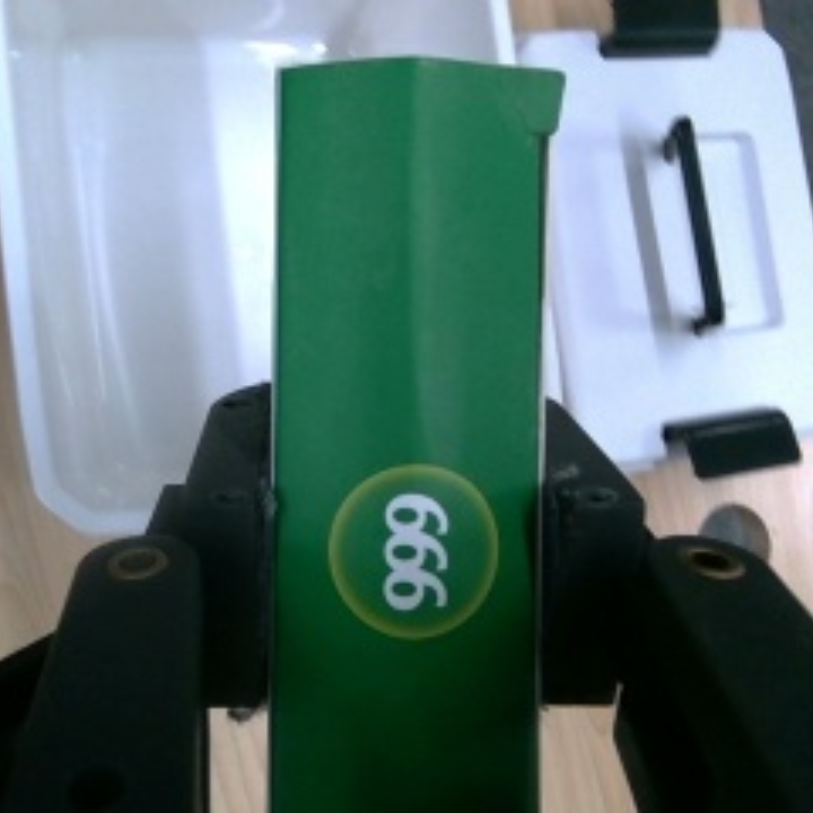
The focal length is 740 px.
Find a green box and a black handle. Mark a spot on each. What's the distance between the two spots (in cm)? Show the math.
Green box: at (414, 133), depth ≈ 8.0 cm
Black handle: at (679, 143), depth ≈ 35.9 cm
Offset across the image ≈ 19.3 cm
Depth offset = 35.9 - 8.0 = 27.9 cm
Distance = √(offset across the image² + depth offset²) = √(19.3² + 27.9²) = 33.9 cm
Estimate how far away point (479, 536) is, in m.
0.080
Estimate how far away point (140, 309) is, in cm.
35.6
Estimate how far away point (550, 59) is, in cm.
38.3
